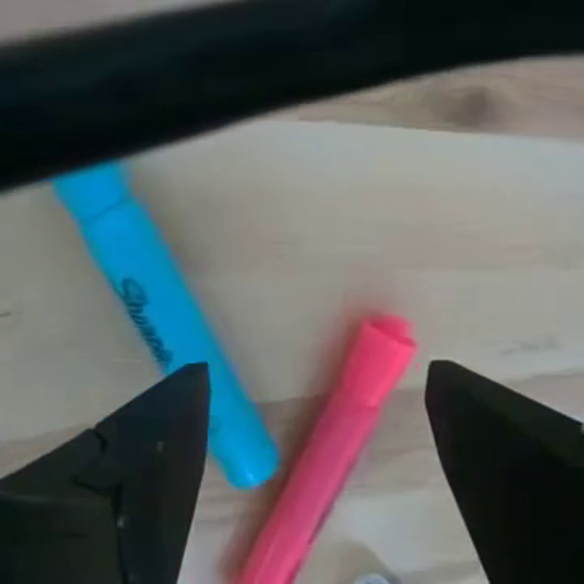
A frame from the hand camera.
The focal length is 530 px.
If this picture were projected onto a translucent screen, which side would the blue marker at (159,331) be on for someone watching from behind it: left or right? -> Right
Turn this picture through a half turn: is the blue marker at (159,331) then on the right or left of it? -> Right
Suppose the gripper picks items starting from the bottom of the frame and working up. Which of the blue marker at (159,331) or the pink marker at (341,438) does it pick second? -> The blue marker
